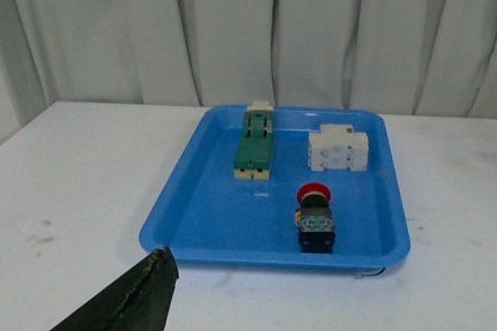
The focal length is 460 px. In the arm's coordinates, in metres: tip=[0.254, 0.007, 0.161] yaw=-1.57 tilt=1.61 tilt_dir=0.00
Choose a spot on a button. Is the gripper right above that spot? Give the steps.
Button: pixel (314, 215)
Going straight down, the gripper lands: below the image
Error right in the image ≈ 0.003 m
Error up in the image ≈ 0.310 m
Image right, in the arm's axes = (cos(yaw), sin(yaw)) = (cos(-1.57), sin(-1.57)) = (0.001, -1.000)
Image up, in the arm's axes = (-sin(yaw), cos(yaw)) = (1.000, 0.001)
Move = error right * image right + error up * image up = 0.003 * (0.001, -1.000) + 0.310 * (1.000, 0.001) = (0.310, -0.003) m
Target = tip + move = (0.254, 0.007) + (0.310, -0.003) = (0.564, 0.004) m
Distance to move = sqrt(0.310^2 + (-0.003)^2) = 0.310 m
Lined up (within 0.02 m)? 0.310 >= 0.02, so no
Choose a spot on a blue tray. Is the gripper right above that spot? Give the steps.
Blue tray: pixel (198, 220)
Going straight down, the gripper lands: below the image
Error right in the image ≈ -0.125 m
Error up in the image ≈ 0.339 m
Image right, in the arm's axes = (cos(yaw), sin(yaw)) = (cos(-1.57), sin(-1.57)) = (0.001, -1.000)
Image up, in the arm's axes = (-sin(yaw), cos(yaw)) = (1.000, 0.001)
Move = error right * image right + error up * image up = -0.125 * (0.001, -1.000) + 0.339 * (1.000, 0.001) = (0.339, 0.125) m
Target = tip + move = (0.254, 0.007) + (0.339, 0.125) = (0.593, 0.132) m
Distance to move = sqrt(0.339^2 + 0.125^2) = 0.361 m
Lined up (within 0.02 m)? 0.361 >= 0.02, so no
